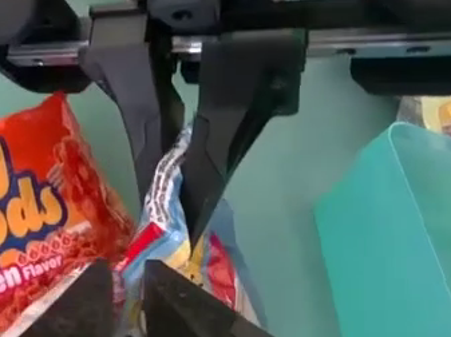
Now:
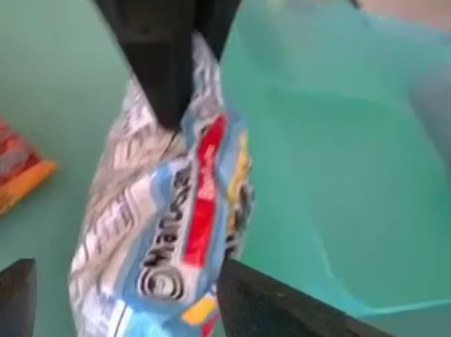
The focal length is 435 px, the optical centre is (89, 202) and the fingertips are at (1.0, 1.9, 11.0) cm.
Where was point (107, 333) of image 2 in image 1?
out of view
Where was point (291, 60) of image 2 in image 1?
[450, 202]
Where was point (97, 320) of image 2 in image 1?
out of view
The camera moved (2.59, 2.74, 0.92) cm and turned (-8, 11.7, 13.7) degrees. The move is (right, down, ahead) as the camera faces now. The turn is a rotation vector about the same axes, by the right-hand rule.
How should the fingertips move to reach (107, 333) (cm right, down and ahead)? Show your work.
Match in image 1: out of view, so can't triangulate
Depth by eye: about 12.3 cm
Right of the camera = (x - centre x) * depth / focal length = (107 - 89) * 12.3 / 435 = 0.5 cm
Down from the camera = (y - centre y) * depth / focal length = (333 - 202) * 12.3 / 435 = 3.7 cm
From the fingertips = (right, down, depth) - fingertips = (0.5, 3.7, 12.3) - (1.0, 1.9, 11.0) = (-0.5, 1.8, 1.3) cm
Would closing now pinch that exact spot? no
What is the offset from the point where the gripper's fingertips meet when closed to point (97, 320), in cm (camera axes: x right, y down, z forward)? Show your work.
Match in image 1: out of view, so can't triangulate
Depth by eye: about 12.6 cm
Right of the camera = (x - centre x) * depth / focal length = (97 - 89) * 12.6 / 435 = 0.2 cm
Down from the camera = (y - centre y) * depth / focal length = (320 - 202) * 12.6 / 435 = 3.4 cm
From the fingertips = (right, down, depth) - fingertips = (0.2, 3.4, 12.6) - (1.0, 1.9, 11.0) = (-0.8, 1.5, 1.6) cm
Would closing now pinch that exact spot? no
